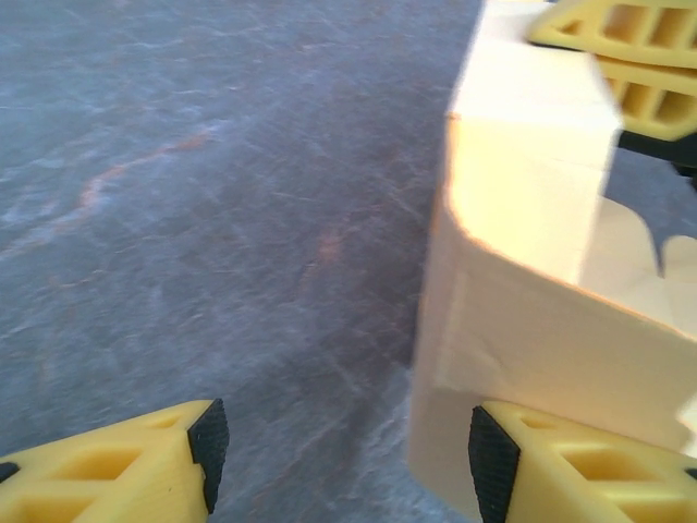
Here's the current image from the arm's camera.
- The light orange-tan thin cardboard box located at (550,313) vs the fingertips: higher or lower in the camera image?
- Higher.
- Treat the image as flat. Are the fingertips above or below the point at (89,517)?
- Above.
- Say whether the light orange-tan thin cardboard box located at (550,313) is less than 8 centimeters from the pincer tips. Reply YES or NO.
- YES.
